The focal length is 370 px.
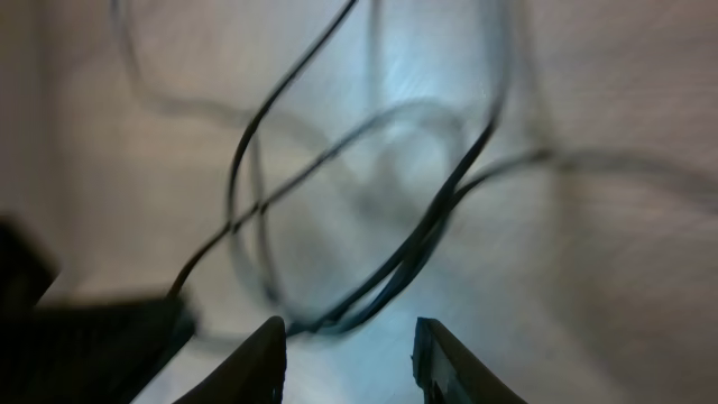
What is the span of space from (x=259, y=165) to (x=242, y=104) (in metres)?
0.043

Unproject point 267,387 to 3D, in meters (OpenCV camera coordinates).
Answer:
(-0.019, 0.039, 0.076)

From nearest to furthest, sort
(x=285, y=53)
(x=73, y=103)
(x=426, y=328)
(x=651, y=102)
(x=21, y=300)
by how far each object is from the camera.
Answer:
(x=426, y=328)
(x=651, y=102)
(x=21, y=300)
(x=285, y=53)
(x=73, y=103)

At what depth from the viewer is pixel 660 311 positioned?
0.118 metres

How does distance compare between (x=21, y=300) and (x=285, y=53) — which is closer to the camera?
(x=21, y=300)

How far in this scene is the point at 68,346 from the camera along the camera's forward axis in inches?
4.29

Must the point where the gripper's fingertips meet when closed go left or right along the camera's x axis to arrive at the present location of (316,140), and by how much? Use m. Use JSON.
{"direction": "left", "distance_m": 0.021}

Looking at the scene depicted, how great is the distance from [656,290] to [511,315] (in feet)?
0.165

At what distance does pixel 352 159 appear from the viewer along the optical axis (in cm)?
19.1

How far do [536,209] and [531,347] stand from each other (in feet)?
0.185

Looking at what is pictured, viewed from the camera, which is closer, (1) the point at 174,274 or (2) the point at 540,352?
(2) the point at 540,352

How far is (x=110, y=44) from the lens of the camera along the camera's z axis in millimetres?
376

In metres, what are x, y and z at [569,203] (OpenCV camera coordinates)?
(0.078, 0.001, 0.131)

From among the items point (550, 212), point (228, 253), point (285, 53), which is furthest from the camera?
point (228, 253)

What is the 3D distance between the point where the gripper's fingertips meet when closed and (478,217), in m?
0.083

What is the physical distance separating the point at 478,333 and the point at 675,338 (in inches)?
2.64

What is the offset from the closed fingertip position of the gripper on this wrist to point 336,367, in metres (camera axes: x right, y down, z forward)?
(-0.012, 0.066, 0.126)

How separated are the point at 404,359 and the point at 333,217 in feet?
0.275

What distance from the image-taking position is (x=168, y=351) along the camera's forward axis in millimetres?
119

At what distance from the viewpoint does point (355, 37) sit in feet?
0.592

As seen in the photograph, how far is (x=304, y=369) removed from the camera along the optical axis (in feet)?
0.791

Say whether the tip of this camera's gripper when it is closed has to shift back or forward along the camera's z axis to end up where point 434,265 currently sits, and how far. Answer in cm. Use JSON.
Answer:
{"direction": "forward", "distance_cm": 7.4}

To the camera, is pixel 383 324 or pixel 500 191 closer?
pixel 500 191

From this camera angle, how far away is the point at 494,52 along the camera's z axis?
0.140 meters

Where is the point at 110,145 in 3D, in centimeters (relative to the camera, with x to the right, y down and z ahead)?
(-27.9, -6.4, 41.1)

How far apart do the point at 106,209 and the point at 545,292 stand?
497mm

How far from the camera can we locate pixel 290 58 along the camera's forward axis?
0.211 m
